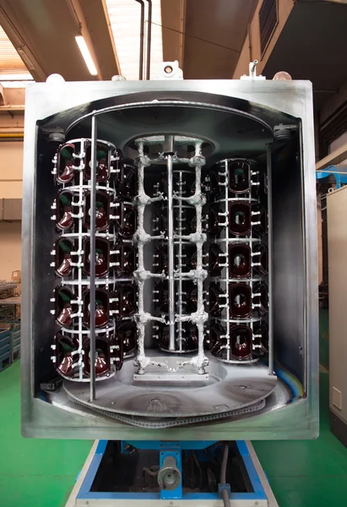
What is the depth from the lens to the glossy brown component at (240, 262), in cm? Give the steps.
Opposite edges: (239, 243), (240, 277)
True size across the view ≈ 19.4 cm
Apparent size = √((240 - 239)² + (277 - 243)²) = 34 px
Focal length ≈ 340 px
Depth = focal length × true size / apparent size = 340 × 19.4 / 34 = 194.0 cm
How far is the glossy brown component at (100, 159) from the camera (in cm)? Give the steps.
Opposite edges: (97, 142), (97, 181)
True size across the view ≈ 19.6 cm
Apparent size = 181 - 142 = 39 px
Depth = focal length × true size / apparent size = 340 × 19.6 / 39 = 170.9 cm
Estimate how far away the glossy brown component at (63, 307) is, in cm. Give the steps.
Opposite edges: (65, 287), (62, 326)
True size across the view ≈ 18.9 cm
Apparent size = √((65 - 62)² + (326 - 287)²) = 39 px
Depth = focal length × true size / apparent size = 340 × 18.9 / 39 = 164.8 cm
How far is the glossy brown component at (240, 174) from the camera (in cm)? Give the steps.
Opposite edges: (239, 159), (239, 193)
True size across the view ≈ 19.3 cm
Apparent size = 193 - 159 = 34 px
Depth = focal length × true size / apparent size = 340 × 19.3 / 34 = 193.0 cm
